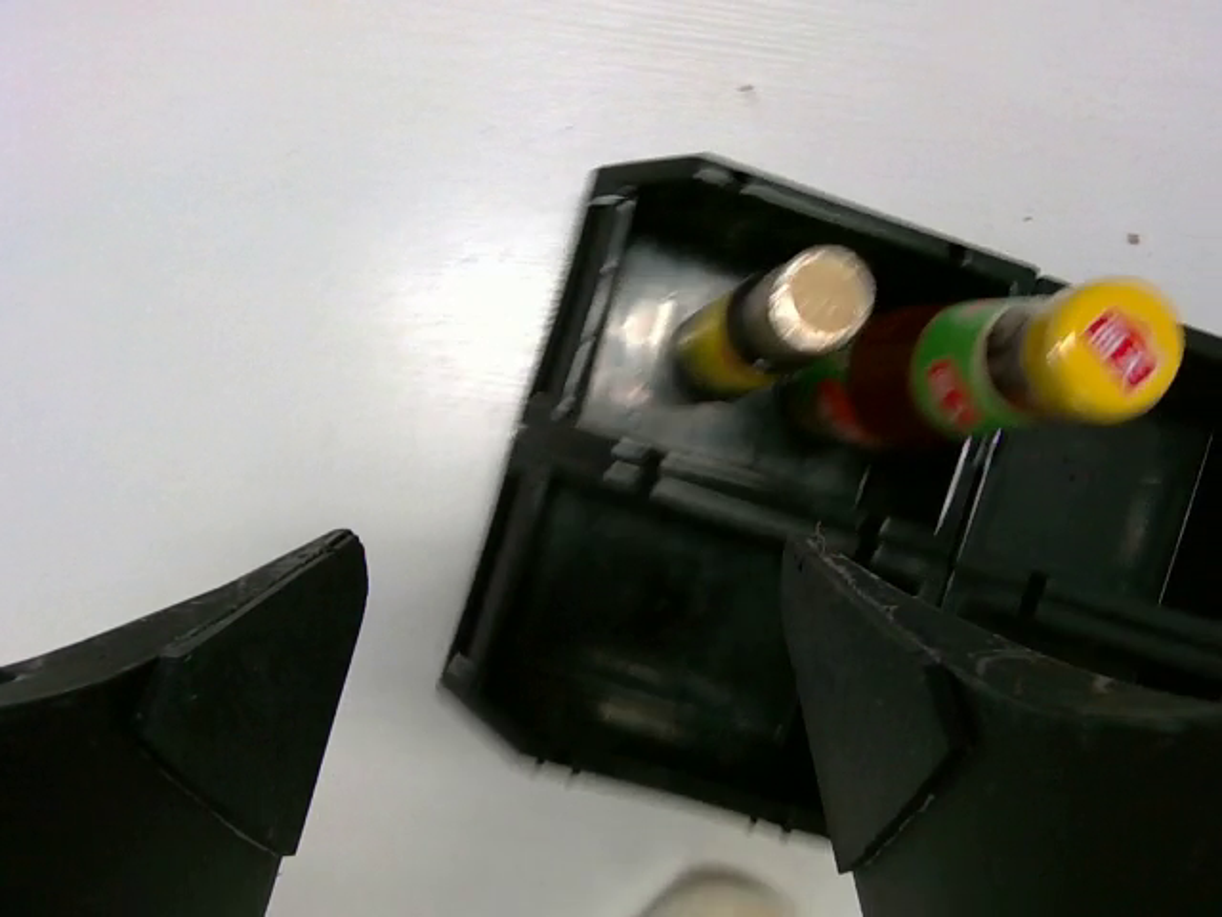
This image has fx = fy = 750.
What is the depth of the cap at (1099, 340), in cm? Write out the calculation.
True size: about 3.3 cm
Edge pixels: (1081, 285), (1126, 419)
Apparent size = sqrt((1126 - 1081)^2 + (419 - 285)^2) = 141 px
Distance from the camera = focal length * true size / apparent size = 750 * 3.3 / 141 = 17.6 cm
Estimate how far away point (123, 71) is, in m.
0.34
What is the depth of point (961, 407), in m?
0.22
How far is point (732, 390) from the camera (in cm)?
30.0
